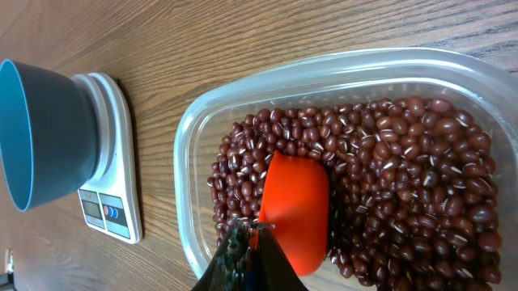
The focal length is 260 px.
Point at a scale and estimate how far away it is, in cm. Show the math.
Position in the image: (108, 198)
Edges: (96, 73), (112, 236)
Size in the image = √((112 − 96)² + (236 − 73)²) = 164 px
Actual size ≈ 21.6 cm
Depth = focal length × actual size ÷ size in the image = 260 × 21.6 ÷ 164 = 34.2 cm
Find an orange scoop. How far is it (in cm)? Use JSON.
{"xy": [295, 196], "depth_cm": 12.0}
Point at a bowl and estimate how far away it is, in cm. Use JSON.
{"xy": [351, 77], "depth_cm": 9.7}
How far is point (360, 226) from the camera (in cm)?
13.2
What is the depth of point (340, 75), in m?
0.096
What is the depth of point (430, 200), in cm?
10.7
